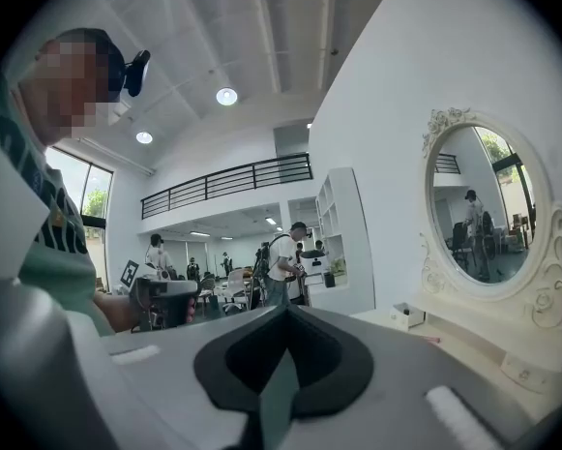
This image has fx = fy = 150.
(1) Depth reading at the spot at column 307, row 163 (cm)?
Solution: 342
(2) Depth reading at the spot at column 220, row 105 (cm)?
Solution: 372
(3) Depth reading at the spot at column 387, row 211 (cm)?
Solution: 79
(4) Depth reading at the spot at column 348, row 163 (cm)?
Solution: 127
(5) Depth reading at the spot at column 192, row 168 (cm)?
Solution: 402
(6) Depth reading at the spot at column 161, row 201 (cm)?
Solution: 410
(7) Need depth of the spot at column 358, row 302 from the camera. Measure in cm.
Solution: 107
